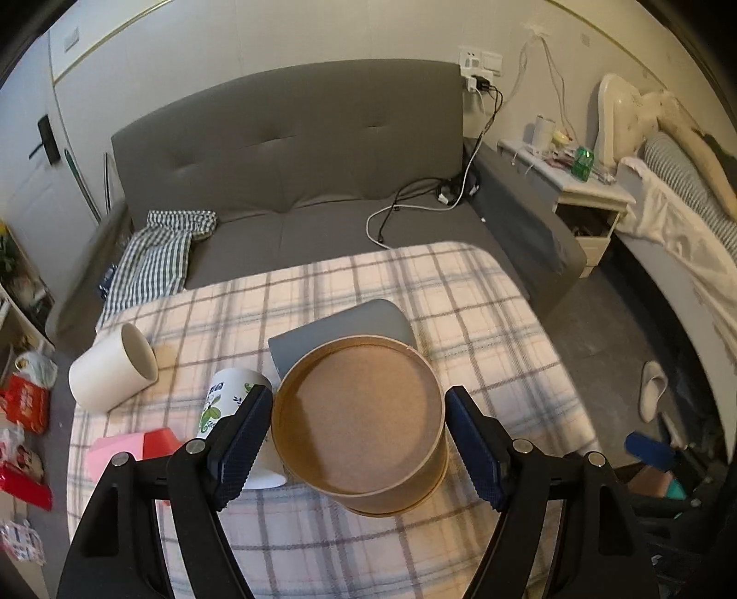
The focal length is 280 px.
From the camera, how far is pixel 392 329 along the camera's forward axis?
8.02 inches

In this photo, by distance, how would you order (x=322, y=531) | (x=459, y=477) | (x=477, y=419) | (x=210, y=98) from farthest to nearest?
(x=210, y=98), (x=459, y=477), (x=322, y=531), (x=477, y=419)

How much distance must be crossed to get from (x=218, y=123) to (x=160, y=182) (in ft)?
0.91

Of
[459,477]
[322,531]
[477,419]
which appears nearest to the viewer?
[477,419]

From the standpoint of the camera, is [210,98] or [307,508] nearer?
[307,508]

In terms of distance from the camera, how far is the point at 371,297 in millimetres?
309

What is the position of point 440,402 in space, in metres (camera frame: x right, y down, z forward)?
(0.030, 0.032, 0.098)

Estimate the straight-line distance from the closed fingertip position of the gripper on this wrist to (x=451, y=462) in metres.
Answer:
0.13

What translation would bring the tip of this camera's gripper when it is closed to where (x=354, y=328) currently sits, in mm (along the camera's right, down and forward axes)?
(-2, -26, 72)

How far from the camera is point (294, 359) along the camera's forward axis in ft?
0.61

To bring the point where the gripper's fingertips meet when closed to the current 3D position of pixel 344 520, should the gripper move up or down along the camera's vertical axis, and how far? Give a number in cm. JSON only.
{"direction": "down", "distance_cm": 11.9}

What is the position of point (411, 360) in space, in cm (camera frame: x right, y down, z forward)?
(2.1, 1.8, 10.9)

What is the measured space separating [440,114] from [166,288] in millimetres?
916

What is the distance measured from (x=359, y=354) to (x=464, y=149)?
3.012 feet

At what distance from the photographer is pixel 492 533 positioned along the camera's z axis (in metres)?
0.15

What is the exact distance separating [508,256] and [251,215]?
2.526 feet

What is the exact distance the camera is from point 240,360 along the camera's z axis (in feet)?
0.88

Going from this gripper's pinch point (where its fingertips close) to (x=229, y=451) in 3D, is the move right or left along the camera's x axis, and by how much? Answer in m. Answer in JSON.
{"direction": "left", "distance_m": 0.038}

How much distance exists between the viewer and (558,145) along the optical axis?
776mm

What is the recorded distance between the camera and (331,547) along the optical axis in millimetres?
158

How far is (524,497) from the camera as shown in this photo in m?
0.05

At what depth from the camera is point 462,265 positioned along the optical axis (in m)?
0.34

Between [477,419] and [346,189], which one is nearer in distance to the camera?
[477,419]

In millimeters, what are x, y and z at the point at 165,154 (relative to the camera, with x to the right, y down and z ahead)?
(-607, -506, 631)

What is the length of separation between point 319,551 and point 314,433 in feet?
0.47

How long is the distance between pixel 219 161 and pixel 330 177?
0.35 meters

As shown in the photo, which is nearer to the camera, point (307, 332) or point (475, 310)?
point (307, 332)
